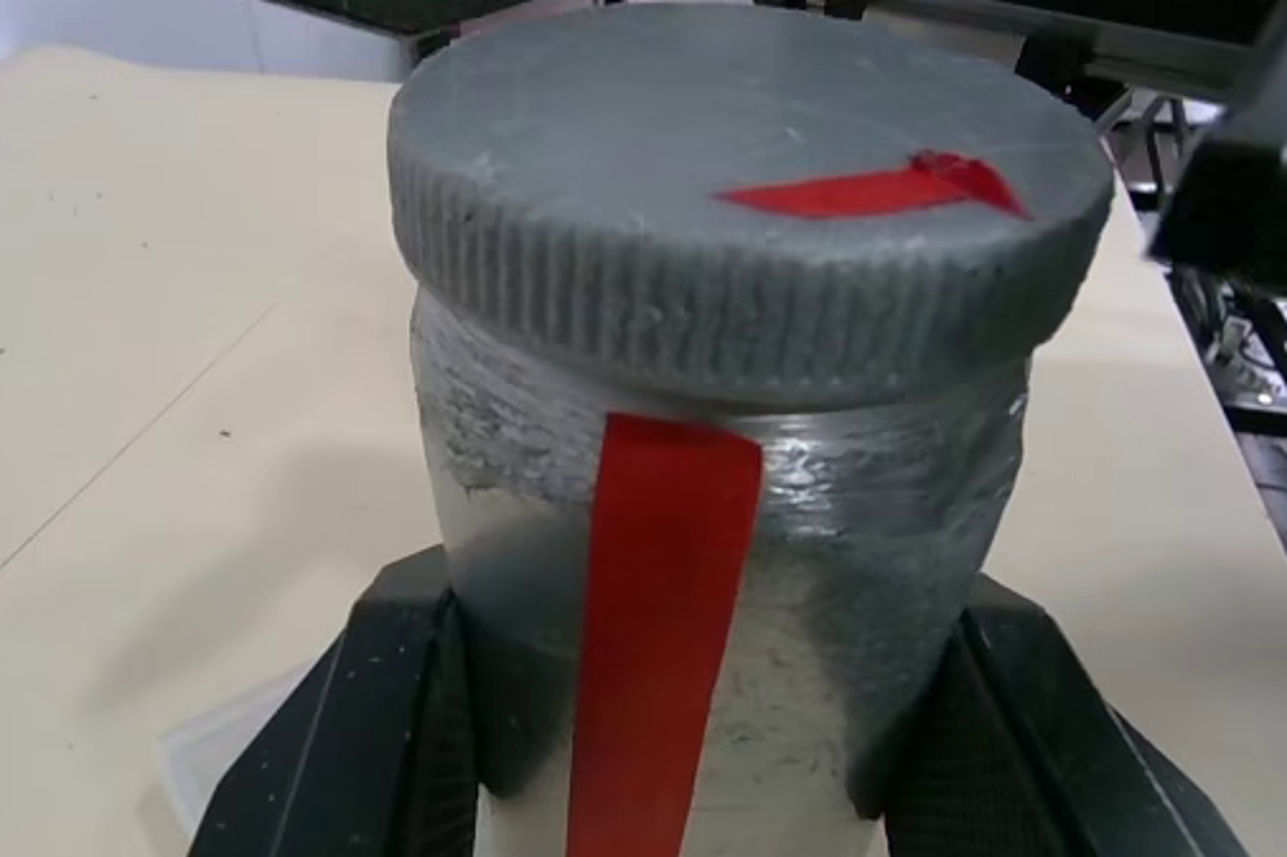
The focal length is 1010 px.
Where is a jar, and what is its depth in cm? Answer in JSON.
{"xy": [718, 662], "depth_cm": 6.5}
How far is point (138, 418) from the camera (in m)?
0.411
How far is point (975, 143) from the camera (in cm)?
6.3
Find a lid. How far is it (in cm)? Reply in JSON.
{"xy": [749, 186], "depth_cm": 5.7}
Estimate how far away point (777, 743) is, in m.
0.070
